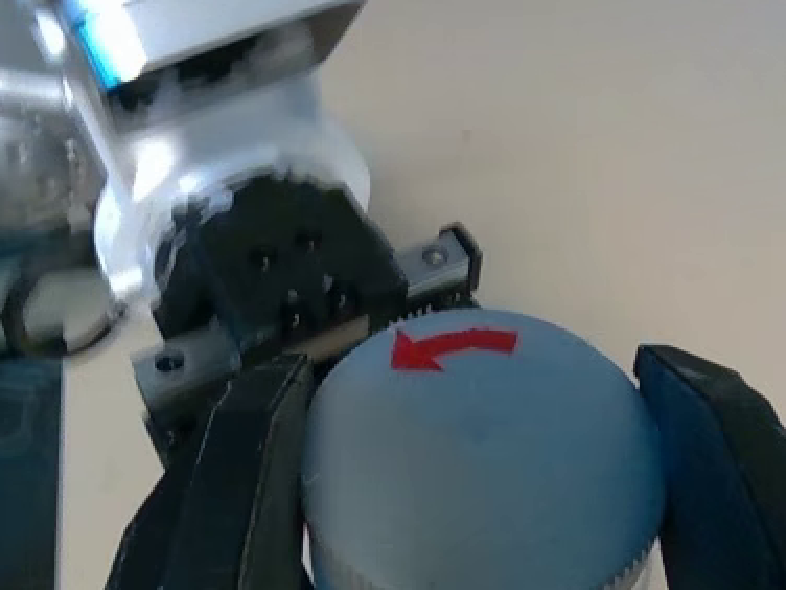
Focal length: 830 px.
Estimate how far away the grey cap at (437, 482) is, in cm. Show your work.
Real size ≈ 4.7 cm
Endpoints: (304, 482), (661, 482)
Size in pixels = 661 − 304 = 357 px
Distance from the camera = focal length × real size ÷ size in pixels = 830 × 4.7 ÷ 357 = 10.9 cm
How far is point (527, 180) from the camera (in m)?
0.462
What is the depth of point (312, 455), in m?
0.112
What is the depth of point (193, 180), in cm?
19.3
